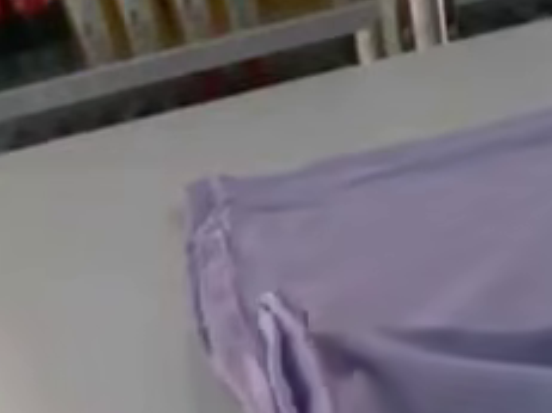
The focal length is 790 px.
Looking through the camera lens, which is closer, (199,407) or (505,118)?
(199,407)

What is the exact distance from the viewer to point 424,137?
52.1 cm

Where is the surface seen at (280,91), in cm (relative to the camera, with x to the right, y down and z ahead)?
(0.4, -9.1, 65.8)

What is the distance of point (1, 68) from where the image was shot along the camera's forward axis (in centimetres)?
116.7

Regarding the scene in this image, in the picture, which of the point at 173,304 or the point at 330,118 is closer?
the point at 173,304

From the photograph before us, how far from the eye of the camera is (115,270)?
17.66 inches

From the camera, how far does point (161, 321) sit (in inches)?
15.39

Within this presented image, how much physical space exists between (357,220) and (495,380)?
6.32 inches

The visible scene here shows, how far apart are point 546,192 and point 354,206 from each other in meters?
0.100

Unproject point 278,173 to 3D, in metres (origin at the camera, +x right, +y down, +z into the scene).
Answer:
(0.001, -0.019, 0.487)

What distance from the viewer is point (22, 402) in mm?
355

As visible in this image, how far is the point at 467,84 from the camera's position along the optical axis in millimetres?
586

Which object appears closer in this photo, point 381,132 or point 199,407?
point 199,407

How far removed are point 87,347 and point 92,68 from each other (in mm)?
841

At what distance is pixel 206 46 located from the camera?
3.800 feet

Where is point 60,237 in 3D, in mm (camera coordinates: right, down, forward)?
(-137, 20, 502)

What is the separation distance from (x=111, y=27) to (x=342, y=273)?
2.871ft

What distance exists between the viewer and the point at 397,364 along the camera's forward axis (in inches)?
11.07

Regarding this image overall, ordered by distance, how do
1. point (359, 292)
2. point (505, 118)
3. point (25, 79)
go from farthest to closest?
point (25, 79), point (505, 118), point (359, 292)

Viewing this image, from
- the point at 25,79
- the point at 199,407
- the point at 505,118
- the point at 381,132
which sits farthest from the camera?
the point at 25,79

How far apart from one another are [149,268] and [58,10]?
0.808 m

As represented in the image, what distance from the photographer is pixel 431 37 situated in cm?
109.8

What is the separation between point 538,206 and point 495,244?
0.131 feet
